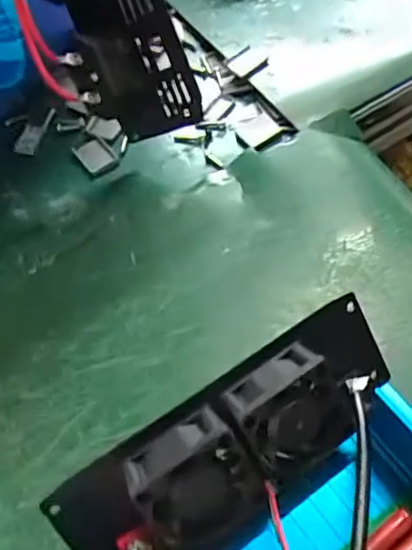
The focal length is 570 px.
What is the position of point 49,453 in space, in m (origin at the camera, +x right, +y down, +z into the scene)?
(-0.067, 0.078, 0.256)

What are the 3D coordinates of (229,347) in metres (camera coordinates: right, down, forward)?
(0.012, 0.035, 0.274)

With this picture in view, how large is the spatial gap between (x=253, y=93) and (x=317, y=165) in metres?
0.069

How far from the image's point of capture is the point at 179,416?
0.682ft

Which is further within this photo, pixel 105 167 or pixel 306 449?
pixel 105 167

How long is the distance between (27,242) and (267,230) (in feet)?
0.421

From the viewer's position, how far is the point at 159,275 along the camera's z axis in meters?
0.298

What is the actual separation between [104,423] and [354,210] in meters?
0.168

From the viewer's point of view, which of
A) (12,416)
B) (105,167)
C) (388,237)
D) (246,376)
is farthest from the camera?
(105,167)

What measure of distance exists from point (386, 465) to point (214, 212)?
0.524 feet

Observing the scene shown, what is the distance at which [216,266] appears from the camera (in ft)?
0.972

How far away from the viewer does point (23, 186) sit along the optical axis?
34.1cm

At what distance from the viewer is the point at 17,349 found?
0.284 m

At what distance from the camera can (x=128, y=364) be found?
0.904 feet

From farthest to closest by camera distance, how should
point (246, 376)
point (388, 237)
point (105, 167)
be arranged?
point (105, 167) > point (388, 237) > point (246, 376)

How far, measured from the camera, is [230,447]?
0.196m

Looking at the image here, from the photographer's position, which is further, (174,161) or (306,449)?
(174,161)

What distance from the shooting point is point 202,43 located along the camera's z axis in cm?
38.2

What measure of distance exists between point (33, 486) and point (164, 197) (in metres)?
0.163

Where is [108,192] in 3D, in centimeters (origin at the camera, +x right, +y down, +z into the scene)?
(-5.3, -4.5, 33.2)

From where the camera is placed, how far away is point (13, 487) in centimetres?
24.9

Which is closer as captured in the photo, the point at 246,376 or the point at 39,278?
the point at 246,376
